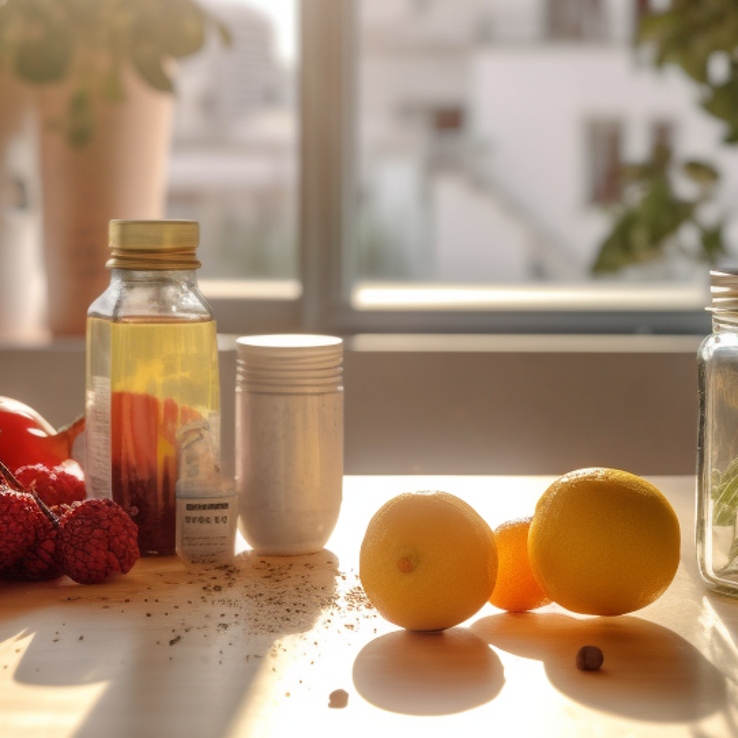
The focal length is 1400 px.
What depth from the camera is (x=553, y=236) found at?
8.42 ft

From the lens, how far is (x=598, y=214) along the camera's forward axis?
2.53 meters

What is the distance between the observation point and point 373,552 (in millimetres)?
766

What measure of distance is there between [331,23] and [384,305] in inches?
19.4

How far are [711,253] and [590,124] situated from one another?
0.41m

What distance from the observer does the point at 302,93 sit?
2414 millimetres

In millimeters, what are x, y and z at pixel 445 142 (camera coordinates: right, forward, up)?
(142, 2561, 417)

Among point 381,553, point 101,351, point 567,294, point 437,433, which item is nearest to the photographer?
point 381,553

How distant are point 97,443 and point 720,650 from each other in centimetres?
44

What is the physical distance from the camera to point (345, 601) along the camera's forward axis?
83 centimetres

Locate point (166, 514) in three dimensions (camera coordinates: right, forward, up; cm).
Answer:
(-14, 95, -10)

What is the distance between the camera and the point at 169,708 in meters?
0.63

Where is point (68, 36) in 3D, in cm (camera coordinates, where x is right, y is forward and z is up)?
(-45, 213, 50)

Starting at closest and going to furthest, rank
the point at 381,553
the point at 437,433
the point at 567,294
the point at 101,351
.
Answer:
1. the point at 381,553
2. the point at 101,351
3. the point at 437,433
4. the point at 567,294

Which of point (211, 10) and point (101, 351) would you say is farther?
point (211, 10)

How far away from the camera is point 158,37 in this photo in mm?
2141

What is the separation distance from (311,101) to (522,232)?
0.47m

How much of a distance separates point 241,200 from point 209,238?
0.09 m

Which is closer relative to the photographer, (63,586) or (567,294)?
(63,586)

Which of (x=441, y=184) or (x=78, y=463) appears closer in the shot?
(x=78, y=463)

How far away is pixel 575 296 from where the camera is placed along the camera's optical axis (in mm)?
2552

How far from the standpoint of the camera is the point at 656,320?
97.1 inches

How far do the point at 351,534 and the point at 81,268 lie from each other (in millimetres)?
1354
